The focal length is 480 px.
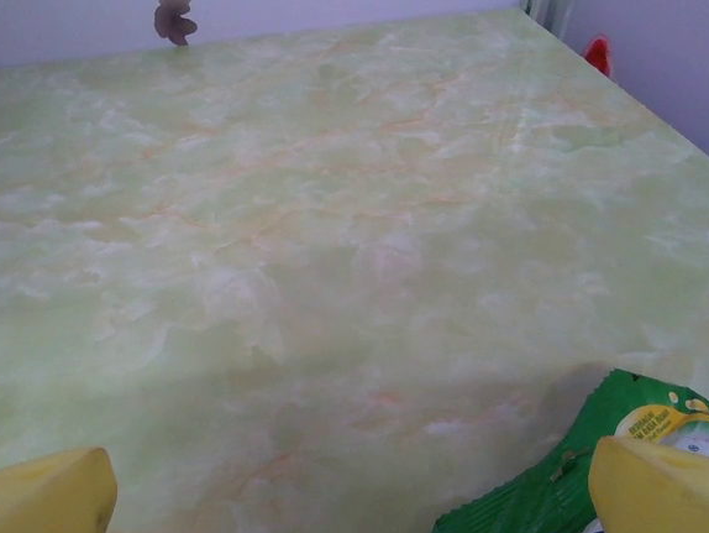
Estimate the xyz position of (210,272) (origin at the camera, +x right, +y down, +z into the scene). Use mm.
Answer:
(-67, 3, 222)

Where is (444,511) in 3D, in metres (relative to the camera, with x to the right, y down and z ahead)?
(0.028, 0.078, 0.151)

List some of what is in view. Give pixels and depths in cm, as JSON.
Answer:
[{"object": "green snack bag", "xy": [537, 524], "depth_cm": 13.8}]

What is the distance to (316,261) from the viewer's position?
0.744 ft

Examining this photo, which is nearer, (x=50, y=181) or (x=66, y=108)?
(x=50, y=181)

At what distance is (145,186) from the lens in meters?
0.267

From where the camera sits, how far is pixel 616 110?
12.51 inches

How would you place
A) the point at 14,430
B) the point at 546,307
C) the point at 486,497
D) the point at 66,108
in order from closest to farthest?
the point at 486,497 → the point at 14,430 → the point at 546,307 → the point at 66,108

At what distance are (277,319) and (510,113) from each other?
0.213 meters

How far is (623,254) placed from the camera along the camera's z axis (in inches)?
8.99

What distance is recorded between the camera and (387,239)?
0.236m

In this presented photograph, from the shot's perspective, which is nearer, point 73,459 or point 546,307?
point 73,459

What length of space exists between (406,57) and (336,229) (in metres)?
0.200

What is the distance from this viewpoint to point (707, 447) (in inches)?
5.84

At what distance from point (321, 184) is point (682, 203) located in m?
0.190

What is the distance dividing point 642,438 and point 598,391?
1.9cm

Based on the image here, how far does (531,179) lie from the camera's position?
268 mm

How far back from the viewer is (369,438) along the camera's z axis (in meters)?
0.168
